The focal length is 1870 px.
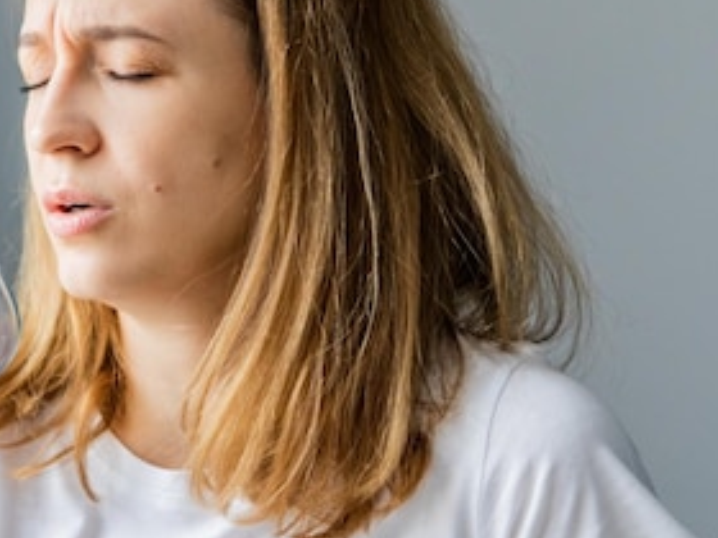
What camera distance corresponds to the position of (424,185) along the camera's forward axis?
52.2 inches

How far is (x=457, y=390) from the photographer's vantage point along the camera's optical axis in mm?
1262

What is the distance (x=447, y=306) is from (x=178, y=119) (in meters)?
0.25

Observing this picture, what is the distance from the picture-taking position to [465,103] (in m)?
1.34

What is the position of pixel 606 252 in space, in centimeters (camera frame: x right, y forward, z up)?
(30, 235, 2)

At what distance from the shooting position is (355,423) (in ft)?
4.14

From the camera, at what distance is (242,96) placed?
1234 mm

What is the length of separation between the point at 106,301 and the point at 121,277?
4 cm

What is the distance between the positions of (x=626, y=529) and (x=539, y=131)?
3.88 ft

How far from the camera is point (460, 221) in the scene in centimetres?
134

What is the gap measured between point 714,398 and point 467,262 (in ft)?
3.52

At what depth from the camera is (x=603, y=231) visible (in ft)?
7.72

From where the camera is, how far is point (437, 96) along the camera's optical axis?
1316mm

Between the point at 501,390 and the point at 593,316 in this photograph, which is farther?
the point at 593,316

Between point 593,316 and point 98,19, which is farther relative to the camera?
point 593,316

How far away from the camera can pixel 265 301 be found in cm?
125

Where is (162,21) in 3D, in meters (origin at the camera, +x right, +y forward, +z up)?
(-0.13, 1.20, 0.16)

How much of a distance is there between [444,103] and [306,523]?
31 centimetres

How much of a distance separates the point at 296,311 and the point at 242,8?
203 millimetres

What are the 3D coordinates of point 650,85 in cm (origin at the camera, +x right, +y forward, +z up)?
(35, 234, 22)
